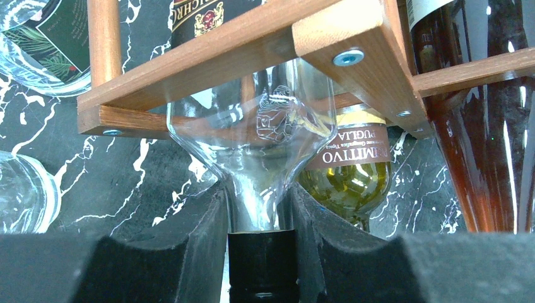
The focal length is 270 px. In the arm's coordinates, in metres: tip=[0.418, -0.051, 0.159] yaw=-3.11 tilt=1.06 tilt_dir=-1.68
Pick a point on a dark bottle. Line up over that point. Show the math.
Dark bottle: at (465, 31)
Spot straight below the gripper: (228, 192)
Gap right in the picture: about 0.126 m
Gap up in the picture: about 0.096 m
Picture right, in the arm's axes = (cos(yaw), sin(yaw)) = (cos(-3.11), sin(-3.11)) = (-1.000, -0.032)
Picture up, in the arm's axes = (-sin(yaw), cos(yaw)) = (0.032, -1.000)
Move = gap right * picture right + gap up * picture up = 0.126 * (-1.000, -0.032) + 0.096 * (0.032, -1.000) = (-0.123, -0.100) m
Target = tip + move = (0.418, -0.051) + (-0.123, -0.100) = (0.295, -0.151) m
Distance to move = sqrt((-0.123)^2 + (-0.100)^2) = 0.159 m
Lined up before the move (within 0.02 m)? 0.159 >= 0.02, so no
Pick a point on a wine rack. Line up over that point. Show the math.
Wine rack: at (311, 29)
Spot straight below the gripper: (228, 192)
Gap right in the picture: about -0.008 m (as if seen from straight overhead; perspective puts the point's pixel right of the landing spot)
Gap up in the picture: about 0.032 m
Picture right, in the arm's axes = (cos(yaw), sin(yaw)) = (cos(-3.11), sin(-3.11)) = (-1.000, -0.032)
Picture up, in the arm's axes = (-sin(yaw), cos(yaw)) = (0.032, -1.000)
Move = gap right * picture right + gap up * picture up = -0.008 * (-1.000, -0.032) + 0.032 * (0.032, -1.000) = (0.009, -0.032) m
Target = tip + move = (0.418, -0.051) + (0.009, -0.032) = (0.427, -0.083) m
Distance to move = sqrt(0.009^2 + (-0.032)^2) = 0.033 m
Lined up before the move (within 0.02 m)? 0.033 >= 0.02, so no
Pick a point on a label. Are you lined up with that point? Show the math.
Label: at (359, 145)
Spot straight below the gripper: (228, 192)
Gap right in the picture: about 0.076 m
Gap up in the picture: about 0.031 m
Picture right, in the arm's axes = (cos(yaw), sin(yaw)) = (cos(-3.11), sin(-3.11)) = (-1.000, -0.032)
Picture up, in the arm's axes = (-sin(yaw), cos(yaw)) = (0.032, -1.000)
Move = gap right * picture right + gap up * picture up = 0.076 * (-1.000, -0.032) + 0.031 * (0.032, -1.000) = (-0.075, -0.033) m
Target = tip + move = (0.418, -0.051) + (-0.075, -0.033) = (0.343, -0.084) m
Distance to move = sqrt((-0.075)^2 + (-0.033)^2) = 0.082 m
Lined up (within 0.02 m)? 0.082 >= 0.02, so no
